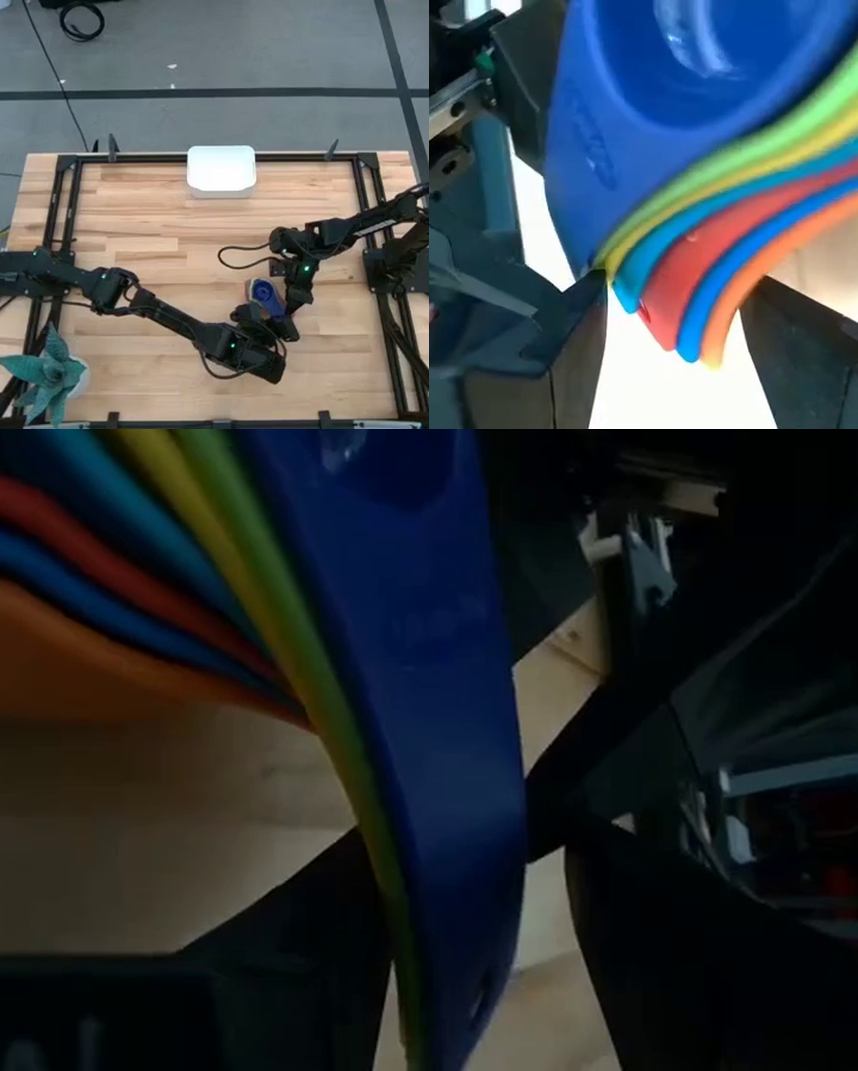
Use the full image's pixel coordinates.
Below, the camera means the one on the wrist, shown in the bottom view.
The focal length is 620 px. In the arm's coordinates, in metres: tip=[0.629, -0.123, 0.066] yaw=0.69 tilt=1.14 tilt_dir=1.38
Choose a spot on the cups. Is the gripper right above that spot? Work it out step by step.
Cups: at (388, 671)
Where the gripper would land: (255, 853)
Gap right in the picture ≈ -0.049 m, after correcting for the viewing angle (in raw pixels, the point is right of the landing spot)
Gap up in the picture ≈ 0.013 m
Picture right, in the arm's axes = (cos(yaw), sin(yaw)) = (cos(0.69), sin(0.69)) = (0.771, 0.637)
Picture up, in the arm's axes = (-sin(yaw), cos(yaw)) = (-0.637, 0.771)
Move = gap right × picture right + gap up × picture up = -0.049 × (0.771, 0.637) + 0.013 × (-0.637, 0.771) = (-0.046, -0.021) m
New position = tip + move = (0.629, -0.123) + (-0.046, -0.021) = (0.583, -0.144) m
Length of the move = √((-0.046)² + (-0.021)²) = 0.051 m
Lined up (within 0.02 m)? 0.051 ≥ 0.02, so no
